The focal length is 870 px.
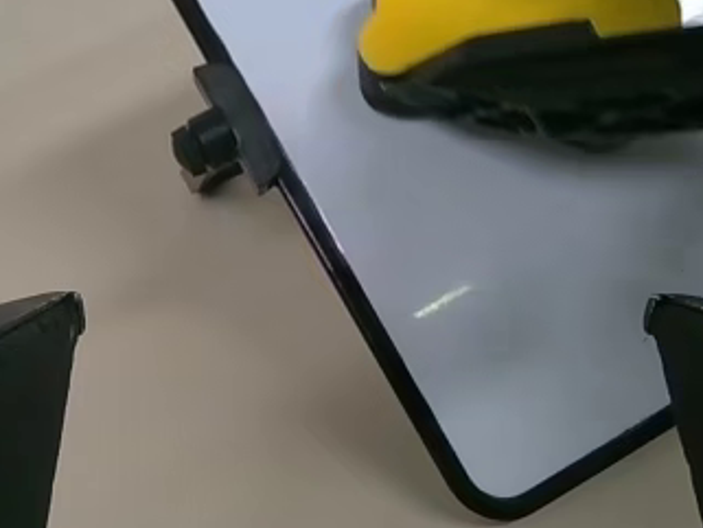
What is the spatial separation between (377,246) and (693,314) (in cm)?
10.7

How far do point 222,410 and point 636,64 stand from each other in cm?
14.2

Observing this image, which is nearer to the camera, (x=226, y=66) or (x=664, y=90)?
(x=664, y=90)

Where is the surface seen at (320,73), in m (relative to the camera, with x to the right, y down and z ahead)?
(-0.008, -0.046, 0.208)

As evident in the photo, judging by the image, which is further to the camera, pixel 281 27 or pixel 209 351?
pixel 209 351

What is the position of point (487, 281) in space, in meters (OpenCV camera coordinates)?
(0.031, 0.004, 0.204)

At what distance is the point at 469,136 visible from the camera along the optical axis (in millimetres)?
210

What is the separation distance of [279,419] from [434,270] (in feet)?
0.21

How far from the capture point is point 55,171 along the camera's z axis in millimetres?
324

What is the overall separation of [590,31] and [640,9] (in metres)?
0.03

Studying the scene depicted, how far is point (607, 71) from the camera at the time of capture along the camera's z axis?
0.536 feet

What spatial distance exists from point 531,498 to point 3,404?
145 mm

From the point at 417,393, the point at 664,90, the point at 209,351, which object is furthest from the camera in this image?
the point at 209,351

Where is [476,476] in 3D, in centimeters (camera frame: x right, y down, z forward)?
(2.8, 4.8, 19.7)

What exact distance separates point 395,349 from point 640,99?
0.08 meters

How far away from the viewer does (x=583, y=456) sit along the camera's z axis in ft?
0.65

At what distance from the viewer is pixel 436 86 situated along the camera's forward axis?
0.599 feet

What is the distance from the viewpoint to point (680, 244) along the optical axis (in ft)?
0.69

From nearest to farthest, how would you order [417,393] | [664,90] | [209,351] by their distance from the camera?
[664,90] → [417,393] → [209,351]

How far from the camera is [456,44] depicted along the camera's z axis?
181 mm

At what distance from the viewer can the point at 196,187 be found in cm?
29.5

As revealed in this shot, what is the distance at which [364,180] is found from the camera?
8.08 inches

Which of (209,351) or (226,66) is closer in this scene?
(226,66)
